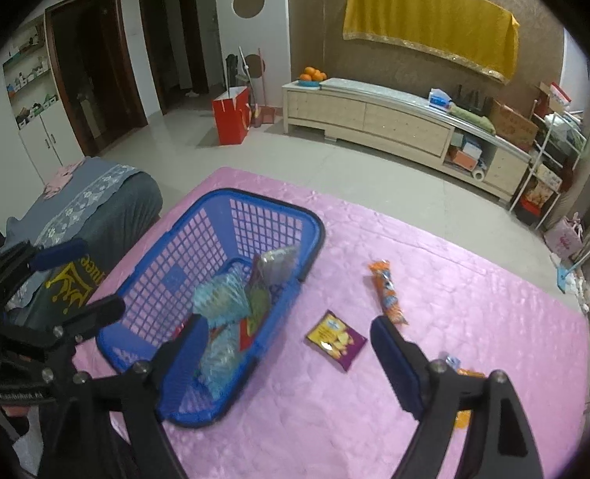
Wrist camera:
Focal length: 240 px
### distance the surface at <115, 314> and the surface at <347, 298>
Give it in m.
about 0.30 meters

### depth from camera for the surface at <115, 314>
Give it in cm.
about 10 centimeters

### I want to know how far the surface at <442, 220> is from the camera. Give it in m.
about 1.04 meters

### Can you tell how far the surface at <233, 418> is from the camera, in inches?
about 9 inches

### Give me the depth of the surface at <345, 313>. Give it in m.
about 0.32 meters

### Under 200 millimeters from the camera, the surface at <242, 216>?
no

